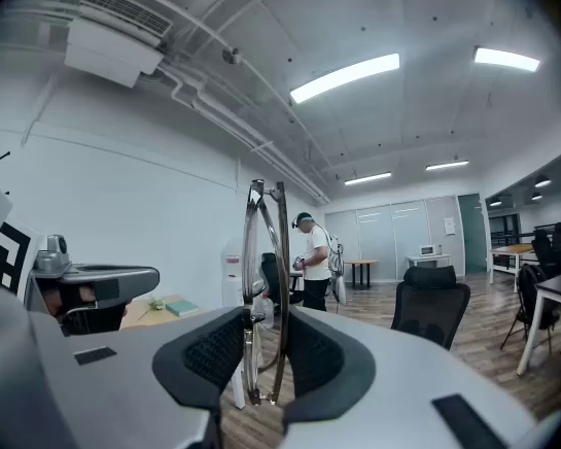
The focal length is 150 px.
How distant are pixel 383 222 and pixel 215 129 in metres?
5.388

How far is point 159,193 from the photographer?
1.448m

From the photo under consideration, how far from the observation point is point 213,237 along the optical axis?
2051 millimetres

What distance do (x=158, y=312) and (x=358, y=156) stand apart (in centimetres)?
580.1

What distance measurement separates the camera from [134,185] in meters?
1.206

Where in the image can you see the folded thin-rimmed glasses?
(266,273)

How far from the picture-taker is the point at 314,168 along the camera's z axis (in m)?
4.496

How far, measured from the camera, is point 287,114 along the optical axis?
10.156ft

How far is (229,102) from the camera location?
225.0 centimetres

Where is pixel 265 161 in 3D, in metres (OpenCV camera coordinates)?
(-0.347, -1.497, 3.529)

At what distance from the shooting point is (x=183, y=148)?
176.9cm

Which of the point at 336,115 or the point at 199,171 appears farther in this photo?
the point at 336,115

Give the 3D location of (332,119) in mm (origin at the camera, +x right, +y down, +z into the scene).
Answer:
(1270, -2443, 3240)

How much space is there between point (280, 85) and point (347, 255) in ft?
17.147

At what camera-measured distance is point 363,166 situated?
192.28 inches

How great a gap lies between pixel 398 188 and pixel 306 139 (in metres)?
3.489

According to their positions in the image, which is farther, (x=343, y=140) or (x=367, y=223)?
(x=367, y=223)

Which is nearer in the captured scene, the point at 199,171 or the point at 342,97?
the point at 199,171
